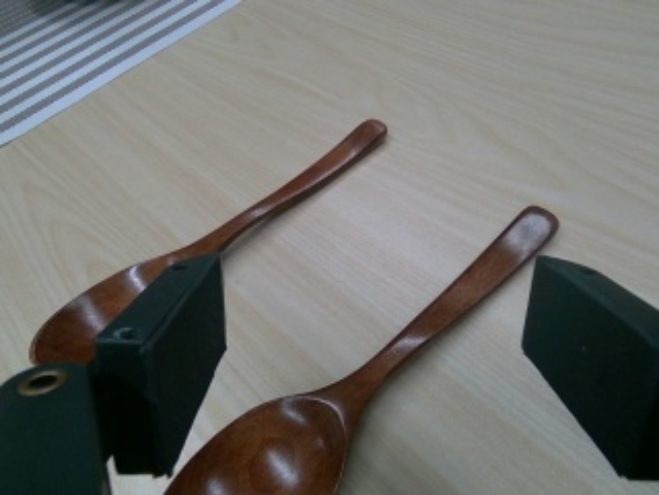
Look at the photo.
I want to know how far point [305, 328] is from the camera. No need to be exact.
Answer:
18 cm.
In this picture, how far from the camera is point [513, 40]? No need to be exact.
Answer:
27 cm.
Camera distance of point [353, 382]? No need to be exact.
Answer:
15 cm.
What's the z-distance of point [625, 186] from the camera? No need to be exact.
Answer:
19 cm.
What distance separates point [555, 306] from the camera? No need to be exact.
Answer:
9 cm.
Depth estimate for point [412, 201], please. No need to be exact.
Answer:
21 cm.
